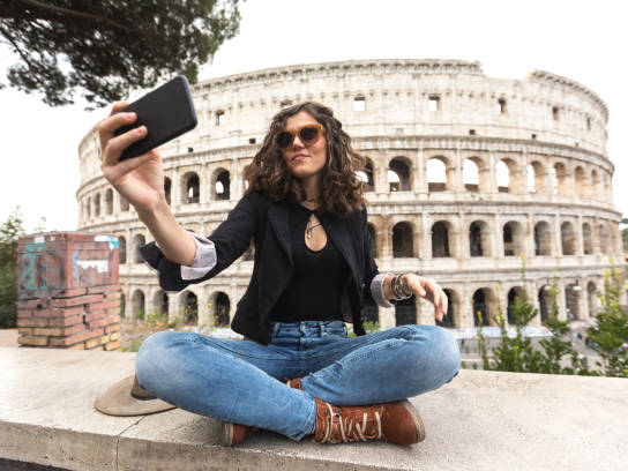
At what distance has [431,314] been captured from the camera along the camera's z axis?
15.4 metres

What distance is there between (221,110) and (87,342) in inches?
656

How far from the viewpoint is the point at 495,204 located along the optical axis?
15822 millimetres

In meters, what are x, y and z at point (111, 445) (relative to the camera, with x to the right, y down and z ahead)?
(-0.87, 0.90, 1.24)

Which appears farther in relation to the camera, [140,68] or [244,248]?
[140,68]

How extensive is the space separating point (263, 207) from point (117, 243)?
11.2 feet

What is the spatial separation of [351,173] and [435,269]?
14.8m

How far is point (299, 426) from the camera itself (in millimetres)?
1134

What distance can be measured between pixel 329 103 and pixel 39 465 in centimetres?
1738

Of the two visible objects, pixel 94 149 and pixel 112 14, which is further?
pixel 94 149

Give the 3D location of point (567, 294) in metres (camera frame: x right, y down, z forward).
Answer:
(14.50, 3.40, 17.26)

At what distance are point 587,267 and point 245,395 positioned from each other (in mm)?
22373

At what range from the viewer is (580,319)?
17138 mm

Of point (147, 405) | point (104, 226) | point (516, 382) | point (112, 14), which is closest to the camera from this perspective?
point (147, 405)

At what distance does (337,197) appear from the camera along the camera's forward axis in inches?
66.8

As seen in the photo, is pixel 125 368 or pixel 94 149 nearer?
pixel 125 368

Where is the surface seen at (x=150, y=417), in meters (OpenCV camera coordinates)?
(-0.80, 0.89, 1.42)

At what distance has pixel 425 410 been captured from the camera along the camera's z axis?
1.56 metres

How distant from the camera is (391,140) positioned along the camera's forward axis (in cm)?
1572

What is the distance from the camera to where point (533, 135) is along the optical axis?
17064mm

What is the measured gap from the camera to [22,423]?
134cm

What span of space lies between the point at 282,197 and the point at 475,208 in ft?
54.1

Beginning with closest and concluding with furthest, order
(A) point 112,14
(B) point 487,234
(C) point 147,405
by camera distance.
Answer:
(C) point 147,405 → (A) point 112,14 → (B) point 487,234
